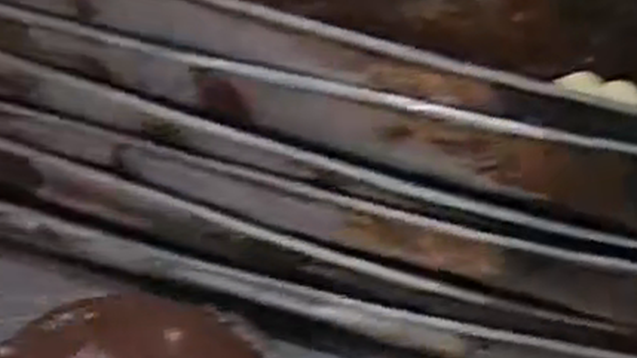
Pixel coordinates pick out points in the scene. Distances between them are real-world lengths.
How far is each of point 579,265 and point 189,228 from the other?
0.844ft

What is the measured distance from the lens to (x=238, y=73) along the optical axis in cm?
56.2

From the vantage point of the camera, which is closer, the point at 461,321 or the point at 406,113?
the point at 406,113

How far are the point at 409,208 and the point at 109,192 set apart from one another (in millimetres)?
209

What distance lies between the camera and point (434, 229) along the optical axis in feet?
1.890

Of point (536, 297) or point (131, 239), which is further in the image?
point (131, 239)

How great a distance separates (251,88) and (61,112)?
0.468 ft

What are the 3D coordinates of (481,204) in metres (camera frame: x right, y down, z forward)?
(0.092, 0.014, 0.550)

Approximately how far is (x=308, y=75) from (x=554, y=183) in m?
0.146

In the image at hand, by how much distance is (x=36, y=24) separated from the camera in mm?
601

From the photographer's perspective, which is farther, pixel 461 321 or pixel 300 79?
pixel 461 321

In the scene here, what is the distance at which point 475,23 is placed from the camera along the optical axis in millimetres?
688

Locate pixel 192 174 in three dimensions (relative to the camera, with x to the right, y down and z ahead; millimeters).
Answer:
(-75, -2, 630)

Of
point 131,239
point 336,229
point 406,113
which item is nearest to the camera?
point 406,113

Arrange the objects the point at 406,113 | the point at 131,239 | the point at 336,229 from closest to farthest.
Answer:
the point at 406,113
the point at 336,229
the point at 131,239

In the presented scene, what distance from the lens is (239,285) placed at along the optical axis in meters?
0.677

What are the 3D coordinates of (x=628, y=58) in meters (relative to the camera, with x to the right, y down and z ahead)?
(0.228, -0.090, 0.710)

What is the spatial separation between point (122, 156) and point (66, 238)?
0.347ft

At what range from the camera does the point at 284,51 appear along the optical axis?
1.804ft

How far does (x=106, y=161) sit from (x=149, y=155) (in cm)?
3.2

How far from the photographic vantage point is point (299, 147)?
1.892ft

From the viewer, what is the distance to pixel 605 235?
0.535m

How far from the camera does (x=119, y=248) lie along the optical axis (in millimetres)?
700
